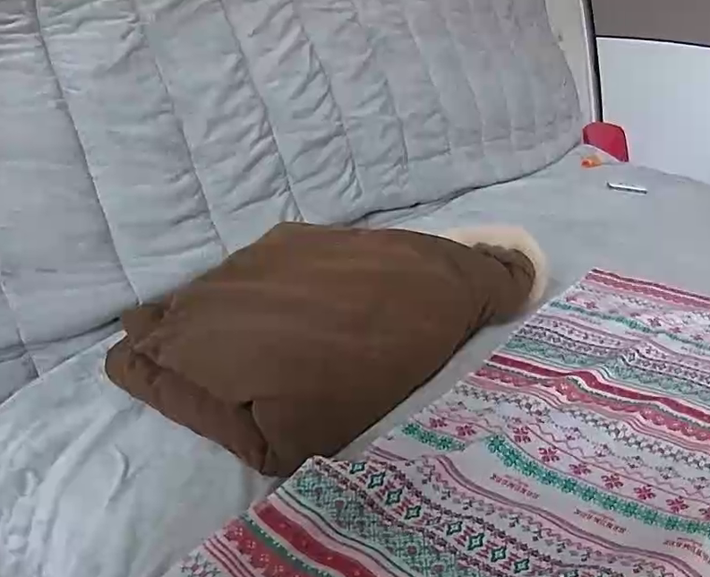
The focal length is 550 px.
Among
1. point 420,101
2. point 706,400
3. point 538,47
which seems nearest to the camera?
point 706,400

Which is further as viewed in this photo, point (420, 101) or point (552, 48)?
point (552, 48)

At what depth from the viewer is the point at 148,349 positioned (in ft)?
1.693

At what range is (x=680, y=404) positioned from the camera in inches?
17.78

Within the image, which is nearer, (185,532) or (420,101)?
(185,532)

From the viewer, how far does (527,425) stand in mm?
442

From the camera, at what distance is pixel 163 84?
0.653 m

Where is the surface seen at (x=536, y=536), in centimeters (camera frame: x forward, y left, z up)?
(33.4, -12.8, -16.0)

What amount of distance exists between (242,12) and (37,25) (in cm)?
29.9

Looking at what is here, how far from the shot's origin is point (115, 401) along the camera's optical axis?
1.680 feet

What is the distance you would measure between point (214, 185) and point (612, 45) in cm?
193.4

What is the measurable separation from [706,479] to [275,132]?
26.46 inches

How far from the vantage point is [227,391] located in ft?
1.439

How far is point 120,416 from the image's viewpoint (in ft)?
1.599

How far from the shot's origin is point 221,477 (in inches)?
15.81

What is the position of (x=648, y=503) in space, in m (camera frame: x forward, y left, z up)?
(0.348, -0.224, -0.144)

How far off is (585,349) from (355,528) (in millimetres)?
336

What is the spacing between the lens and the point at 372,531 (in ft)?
1.145

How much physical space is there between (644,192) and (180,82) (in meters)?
1.001

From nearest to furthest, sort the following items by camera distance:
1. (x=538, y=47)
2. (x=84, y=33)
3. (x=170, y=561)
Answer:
(x=170, y=561) < (x=84, y=33) < (x=538, y=47)

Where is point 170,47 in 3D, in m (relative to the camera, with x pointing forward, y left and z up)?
(0.660, 0.228, 0.332)

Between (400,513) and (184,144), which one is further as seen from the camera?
(184,144)

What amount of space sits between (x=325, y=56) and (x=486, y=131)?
1.442ft
